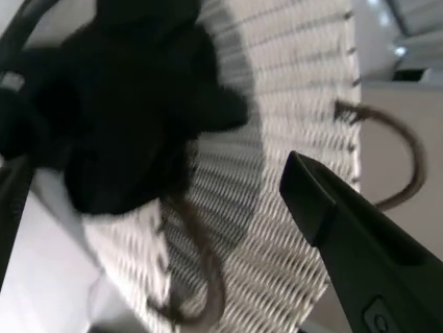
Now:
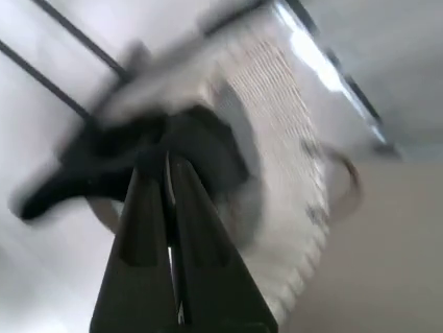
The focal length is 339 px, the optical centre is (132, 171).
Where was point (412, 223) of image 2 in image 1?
[435, 174]
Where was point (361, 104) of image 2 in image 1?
[390, 15]
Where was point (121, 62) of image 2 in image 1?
out of view
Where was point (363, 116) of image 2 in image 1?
[386, 29]
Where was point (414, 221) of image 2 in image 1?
[438, 172]
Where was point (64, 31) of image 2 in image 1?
out of view
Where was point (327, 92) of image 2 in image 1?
out of view
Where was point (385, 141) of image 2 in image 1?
[406, 61]
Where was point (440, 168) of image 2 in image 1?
out of view
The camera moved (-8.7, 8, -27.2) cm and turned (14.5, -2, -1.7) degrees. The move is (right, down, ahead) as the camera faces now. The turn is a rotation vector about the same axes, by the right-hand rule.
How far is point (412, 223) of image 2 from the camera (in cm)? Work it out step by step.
Match in image 1: (435, 174)
Lens distortion: too large to triangulate
Depth ~ 110.7 cm
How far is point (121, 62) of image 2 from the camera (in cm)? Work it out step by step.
Match in image 1: out of view, so can't triangulate
Depth ~ 96.2 cm
